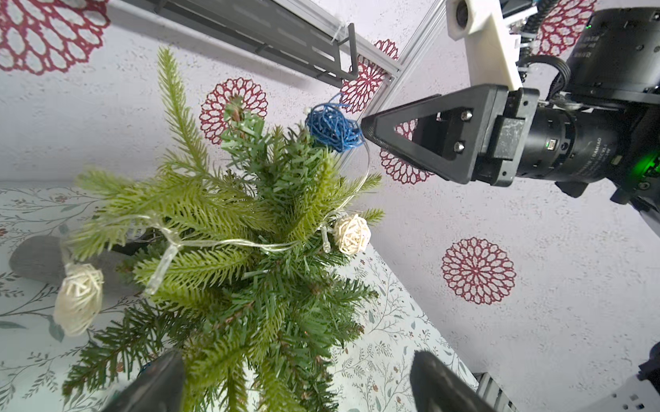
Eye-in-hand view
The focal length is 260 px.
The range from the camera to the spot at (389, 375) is 55 centimetres.
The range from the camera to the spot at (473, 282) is 79 centimetres.
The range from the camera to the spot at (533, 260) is 71 centimetres.
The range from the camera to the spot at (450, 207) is 82 centimetres.
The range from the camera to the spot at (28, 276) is 31 centimetres.
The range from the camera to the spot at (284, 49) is 44 centimetres.
